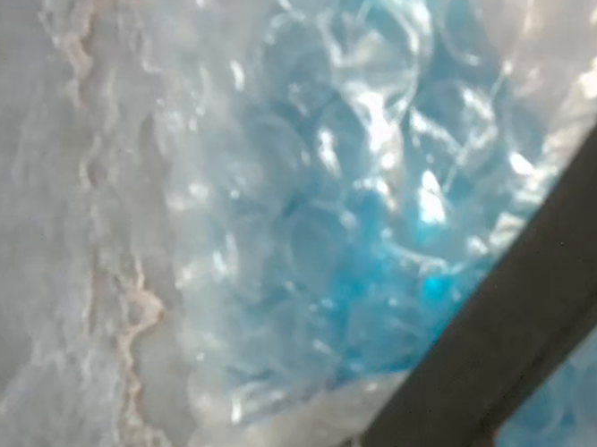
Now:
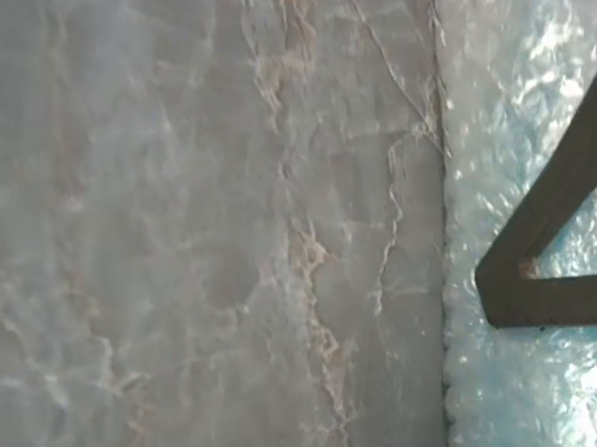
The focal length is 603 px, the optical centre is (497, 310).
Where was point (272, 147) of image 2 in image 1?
[70, 134]
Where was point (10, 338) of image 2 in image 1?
out of view
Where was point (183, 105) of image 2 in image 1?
out of view
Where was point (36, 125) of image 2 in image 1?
out of view
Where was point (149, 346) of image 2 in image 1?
out of view
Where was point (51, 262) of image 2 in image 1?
out of view
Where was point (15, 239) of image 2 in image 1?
out of view
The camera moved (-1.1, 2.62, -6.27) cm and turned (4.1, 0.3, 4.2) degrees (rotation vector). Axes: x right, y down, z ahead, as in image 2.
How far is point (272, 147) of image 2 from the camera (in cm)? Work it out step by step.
In image 1: (70, 134)
Lens distortion: small, but non-square pixels can throw off triangulation
Estimated depth ≈ 16.1 cm
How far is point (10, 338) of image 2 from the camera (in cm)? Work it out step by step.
In image 1: out of view, so can't triangulate
Estimated depth ≈ 12.5 cm
